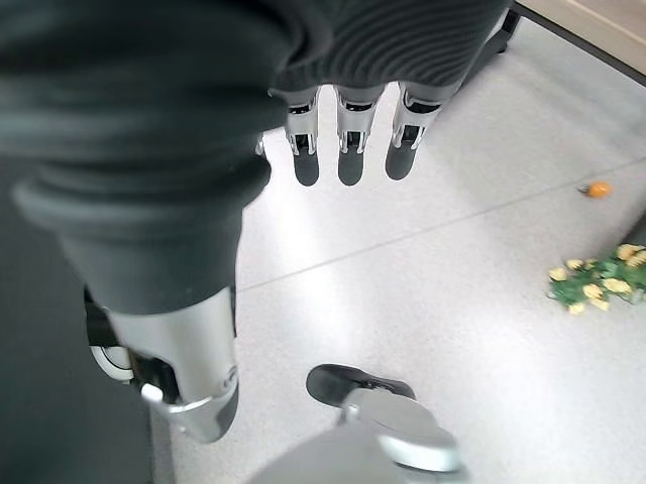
What's the depth to point (538, 183)? Tell me briefly.
=> 68.2 centimetres or so.
What's the depth to point (459, 220)? Tell me briefly.
=> 67.5 centimetres or so.
What's the depth to point (415, 410)? Tell me briefly.
=> 28.2 centimetres or so.
